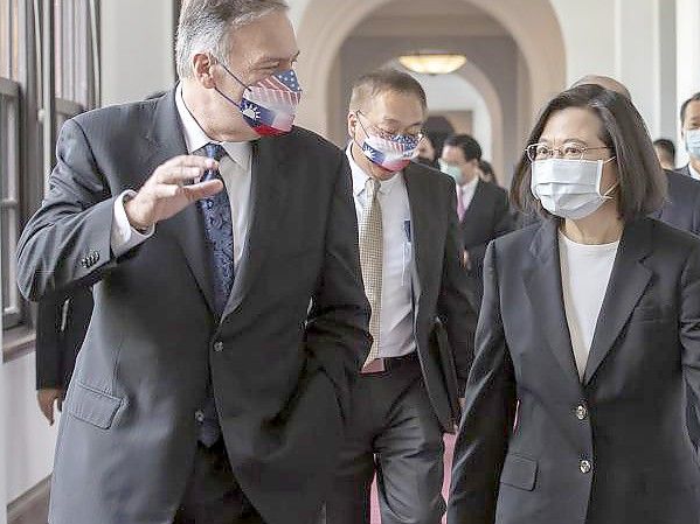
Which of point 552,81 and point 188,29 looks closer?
point 188,29

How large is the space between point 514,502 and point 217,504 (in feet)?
2.46

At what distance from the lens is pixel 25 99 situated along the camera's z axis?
22.8 feet

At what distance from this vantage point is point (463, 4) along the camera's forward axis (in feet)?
66.6

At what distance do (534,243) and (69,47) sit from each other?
5.02 metres

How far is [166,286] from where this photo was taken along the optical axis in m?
2.58

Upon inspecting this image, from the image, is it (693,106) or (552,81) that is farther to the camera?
(552,81)

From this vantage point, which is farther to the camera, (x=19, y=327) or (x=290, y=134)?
(x=19, y=327)

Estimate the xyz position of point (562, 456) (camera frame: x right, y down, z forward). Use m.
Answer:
(0.46, 0.42, 3.08)

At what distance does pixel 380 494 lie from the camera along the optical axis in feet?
14.2

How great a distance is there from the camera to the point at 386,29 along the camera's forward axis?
22.1 m

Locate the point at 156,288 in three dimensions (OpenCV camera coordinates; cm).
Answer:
(-35, 5, 258)

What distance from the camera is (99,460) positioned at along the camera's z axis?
2609 mm

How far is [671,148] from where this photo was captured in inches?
356

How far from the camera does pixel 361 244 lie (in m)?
4.43

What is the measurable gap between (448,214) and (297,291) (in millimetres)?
1932

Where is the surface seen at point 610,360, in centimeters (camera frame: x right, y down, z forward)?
(56, 21, 305)

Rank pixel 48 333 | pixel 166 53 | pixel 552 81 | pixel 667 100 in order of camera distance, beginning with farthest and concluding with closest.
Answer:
pixel 552 81 > pixel 667 100 > pixel 166 53 > pixel 48 333

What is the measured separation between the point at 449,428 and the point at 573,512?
1.32m

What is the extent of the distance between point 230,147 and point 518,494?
1.02 m

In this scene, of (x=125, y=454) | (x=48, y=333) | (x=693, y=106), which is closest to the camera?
(x=125, y=454)

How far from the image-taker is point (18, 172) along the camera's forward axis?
697 centimetres

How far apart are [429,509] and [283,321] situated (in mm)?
1663
